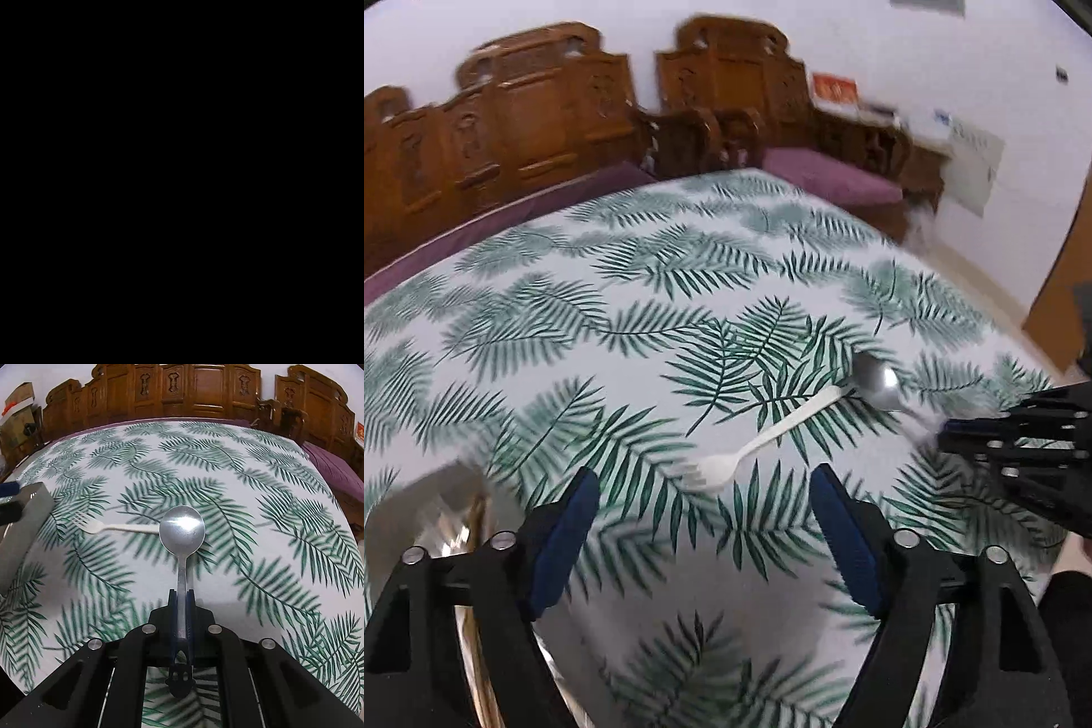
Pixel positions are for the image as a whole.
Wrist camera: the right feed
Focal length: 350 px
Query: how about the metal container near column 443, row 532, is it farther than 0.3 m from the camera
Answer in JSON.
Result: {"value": false}
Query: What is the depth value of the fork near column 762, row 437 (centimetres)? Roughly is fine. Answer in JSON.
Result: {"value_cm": 24}
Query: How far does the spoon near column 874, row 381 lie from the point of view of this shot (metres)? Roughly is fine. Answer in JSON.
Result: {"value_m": 0.23}
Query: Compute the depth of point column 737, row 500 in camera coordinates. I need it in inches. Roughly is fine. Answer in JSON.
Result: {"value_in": 8}
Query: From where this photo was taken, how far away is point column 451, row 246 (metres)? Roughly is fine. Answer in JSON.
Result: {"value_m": 0.71}
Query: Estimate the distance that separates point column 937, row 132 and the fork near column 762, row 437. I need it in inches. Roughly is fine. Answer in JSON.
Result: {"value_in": 72}
